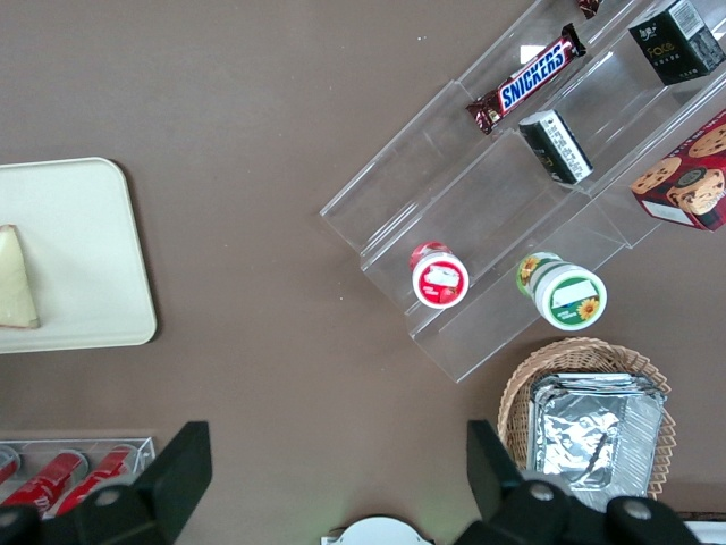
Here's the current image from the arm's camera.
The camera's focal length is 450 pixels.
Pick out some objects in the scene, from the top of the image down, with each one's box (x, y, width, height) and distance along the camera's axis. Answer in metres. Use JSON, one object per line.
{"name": "clear plastic display rack", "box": [320, 0, 406, 382], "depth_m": 0.585}
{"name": "clear plastic bin", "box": [321, 0, 322, 252], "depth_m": 0.573}
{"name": "chocolate bar", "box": [466, 24, 120, 110], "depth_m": 0.478}
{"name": "small black box", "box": [520, 110, 72, 74], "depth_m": 0.412}
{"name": "red white yogurt cup", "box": [410, 241, 60, 68], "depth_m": 0.396}
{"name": "round wicker basket", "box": [498, 337, 178, 161], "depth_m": 0.622}

